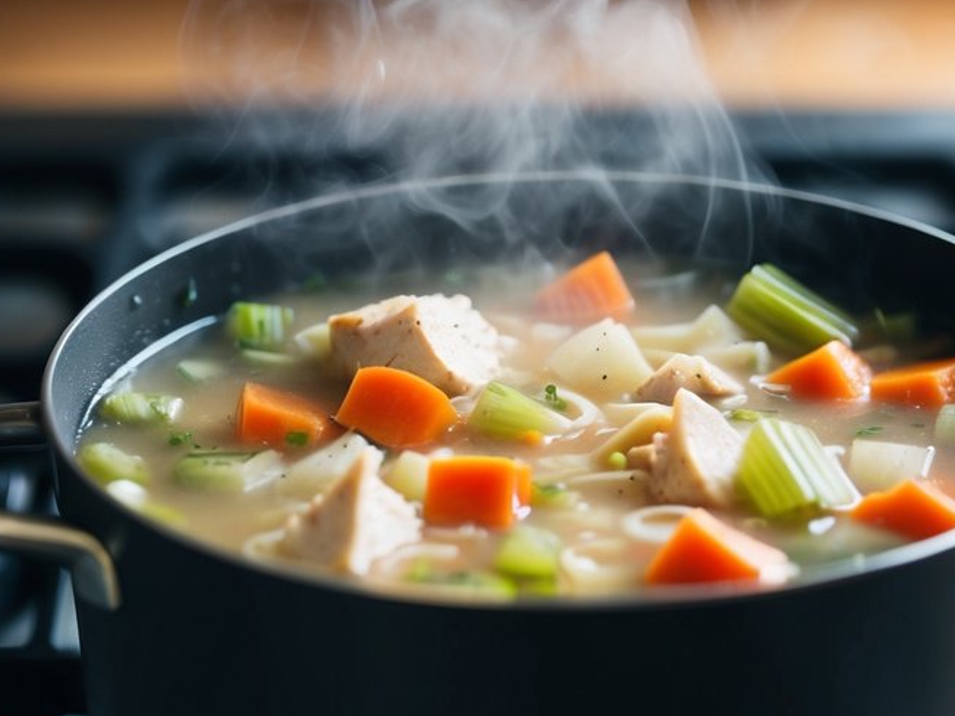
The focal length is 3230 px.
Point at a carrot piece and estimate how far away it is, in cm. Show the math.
Pixel: (713, 553)
Endpoints: (657, 550), (785, 558)
Size in the image = sqrt((785 - 657)**2 + (558 - 550)**2) = 128 px
True size ~ 2.8 cm
Distance = focal length * true size / size in the image = 3230 * 2.8 / 128 = 70.7 cm
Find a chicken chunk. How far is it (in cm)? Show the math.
Pixel: (420, 341)
Endpoints: (332, 329), (499, 351)
Size in the image = sqrt((499 - 332)**2 + (351 - 329)**2) = 168 px
True size ~ 4.3 cm
Distance = focal length * true size / size in the image = 3230 * 4.3 / 168 = 82.7 cm
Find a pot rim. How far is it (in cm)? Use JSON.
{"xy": [625, 594], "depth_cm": 68.4}
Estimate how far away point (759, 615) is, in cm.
62.2
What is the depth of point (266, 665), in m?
0.641
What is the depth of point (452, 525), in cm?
75.4
